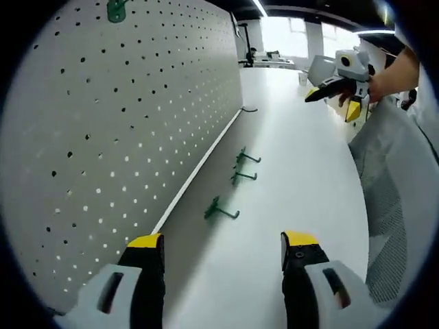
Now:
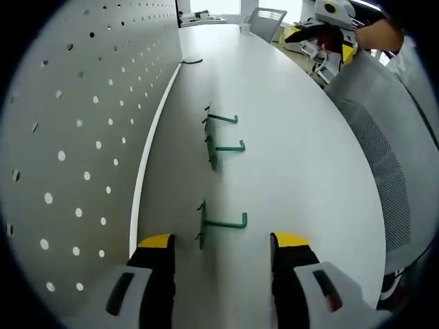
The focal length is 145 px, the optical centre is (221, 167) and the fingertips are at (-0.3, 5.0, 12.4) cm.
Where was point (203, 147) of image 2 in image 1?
[231, 172]
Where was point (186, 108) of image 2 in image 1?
[230, 149]
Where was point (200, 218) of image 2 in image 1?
[212, 203]
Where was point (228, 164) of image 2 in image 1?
[242, 185]
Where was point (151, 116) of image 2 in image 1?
[201, 155]
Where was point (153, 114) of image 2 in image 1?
[203, 154]
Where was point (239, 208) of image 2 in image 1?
[237, 208]
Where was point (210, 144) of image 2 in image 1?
[235, 170]
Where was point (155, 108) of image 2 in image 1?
[205, 149]
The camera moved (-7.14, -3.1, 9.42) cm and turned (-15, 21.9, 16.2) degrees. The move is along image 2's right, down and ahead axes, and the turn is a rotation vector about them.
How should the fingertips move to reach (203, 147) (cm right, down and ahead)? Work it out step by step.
Same point in image 1: (231, 172)
Lens distortion: small
With the camera's turn undone = (231, 172) rotated by (15, -21.9, -16.2) degrees = (169, 138)
Shift in x = 169 − 203 = -34 px
Pixels from centre = 169 − 221 = -52 px
Depth = (focal length × move right − pixels from centre × move ahead) / shift = (145 × (-7.14) − (-52) × 9.42) / (-34) = (-1035.3 − (-489.84)) / (-34) = -545.46 / (-34) = 16.0 cm
Right of the camera = (x − centre x) × depth / focal length = (203 − 221) × 16.0 / 145 = -2.0 cm
Down from the camera = (y − centre y) × depth / focal length = (147 − 167) × 16.0 / 145 = -2.2 cm
Offset = (right, down, depth) − fingertips = (-2.0, -2.2, 16.0) − (-0.3, 5.0, 12.4) = (-1.7, -7.2, 3.6) cm
Is that point where the fingertips would close? no
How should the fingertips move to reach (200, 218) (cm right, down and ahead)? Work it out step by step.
Same point in image 1: (212, 203)
Lens distortion: small
With the camera's turn undone = (212, 203) rotated by (15, -21.9, -16.2) degrees = (160, 175)
Shift in y = 175 − 218 = -43 px
Pixels from centre = 175 − 167 = 8 px
Depth = (focal length × move down − pixels from centre × move ahead) / shift = (145 × (-3.1) − 8 × 9.42) / (-43) = (-449.5 − 75.36) / (-43) = -524.86 / (-43) = 12.2 cm
Right of the camera ≈ -1.9 cm
Down from the camera ≈ 4.5 cm
Offset = (right, down, depth) − fingertips = (-1.9, 4.5, 12.2) − (-0.3, 5.0, 12.4) = (-1.6, -0.5, -0.2) cm
Is that point where the fingertips would close? yes
